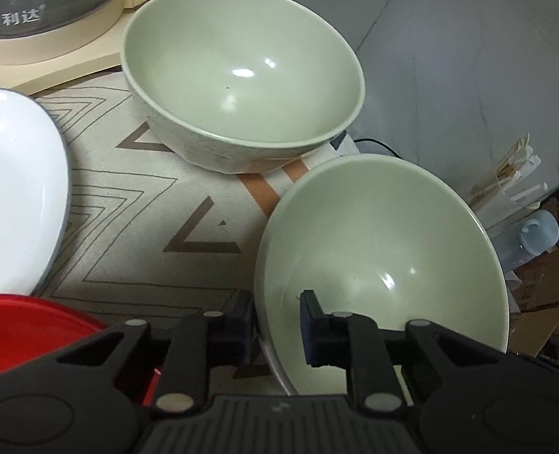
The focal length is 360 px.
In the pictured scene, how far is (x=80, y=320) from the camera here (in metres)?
0.104

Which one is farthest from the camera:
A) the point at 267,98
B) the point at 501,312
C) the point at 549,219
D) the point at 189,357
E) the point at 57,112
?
the point at 549,219

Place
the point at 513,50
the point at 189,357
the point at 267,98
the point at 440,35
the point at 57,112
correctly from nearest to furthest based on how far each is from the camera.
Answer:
the point at 189,357 < the point at 57,112 < the point at 267,98 < the point at 513,50 < the point at 440,35

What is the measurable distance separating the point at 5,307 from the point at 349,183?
16.9 cm

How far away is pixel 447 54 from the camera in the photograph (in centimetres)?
64.4

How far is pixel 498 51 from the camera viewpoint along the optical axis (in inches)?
21.45

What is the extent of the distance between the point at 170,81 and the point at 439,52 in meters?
0.672

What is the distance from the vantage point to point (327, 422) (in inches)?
2.20

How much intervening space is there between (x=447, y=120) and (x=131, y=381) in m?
0.827

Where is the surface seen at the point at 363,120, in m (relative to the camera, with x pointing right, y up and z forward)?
(0.233, 0.293, 0.929)

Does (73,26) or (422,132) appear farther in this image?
(422,132)

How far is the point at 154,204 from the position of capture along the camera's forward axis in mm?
205

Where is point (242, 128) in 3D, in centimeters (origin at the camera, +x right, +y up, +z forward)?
(-2.6, 7.1, 24.8)

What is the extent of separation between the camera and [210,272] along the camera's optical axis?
199mm

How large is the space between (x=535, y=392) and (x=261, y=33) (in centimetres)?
25.8

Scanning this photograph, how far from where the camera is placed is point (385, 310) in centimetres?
20.8

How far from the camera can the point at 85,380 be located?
0.202 ft

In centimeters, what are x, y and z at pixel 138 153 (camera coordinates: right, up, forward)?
(-9.2, 4.8, 21.5)

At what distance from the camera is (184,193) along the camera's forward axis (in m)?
0.214

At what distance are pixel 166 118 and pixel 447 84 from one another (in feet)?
2.401

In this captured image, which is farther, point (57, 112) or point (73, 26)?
point (57, 112)

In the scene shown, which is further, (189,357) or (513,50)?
(513,50)

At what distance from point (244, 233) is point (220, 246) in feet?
0.058
